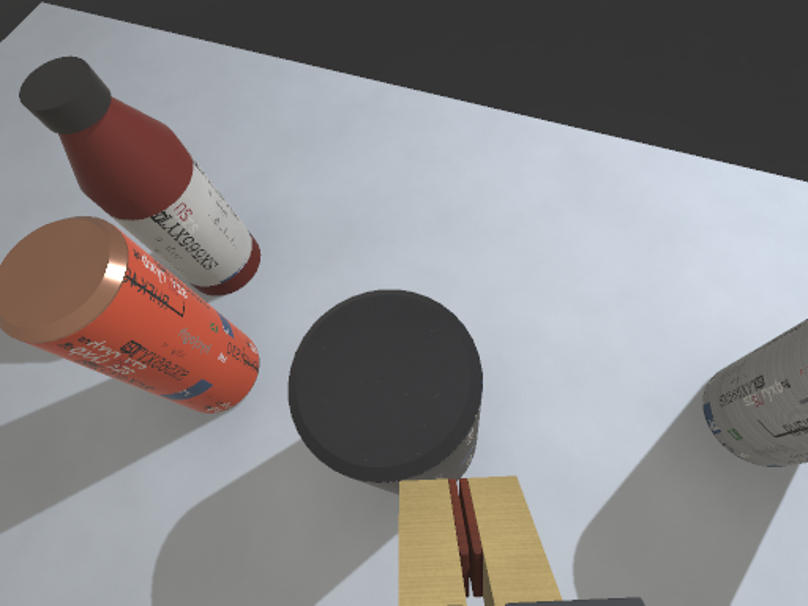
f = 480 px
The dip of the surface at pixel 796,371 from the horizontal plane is 90°.
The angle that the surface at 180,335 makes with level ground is 90°.
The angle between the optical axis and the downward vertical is 25°.
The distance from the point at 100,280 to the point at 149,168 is 75 mm.
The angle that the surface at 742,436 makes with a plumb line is 0°.
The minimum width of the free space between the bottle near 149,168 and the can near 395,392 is 118 mm.
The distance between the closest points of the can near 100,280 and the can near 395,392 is 68 mm.
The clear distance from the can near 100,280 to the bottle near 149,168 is 26 mm.
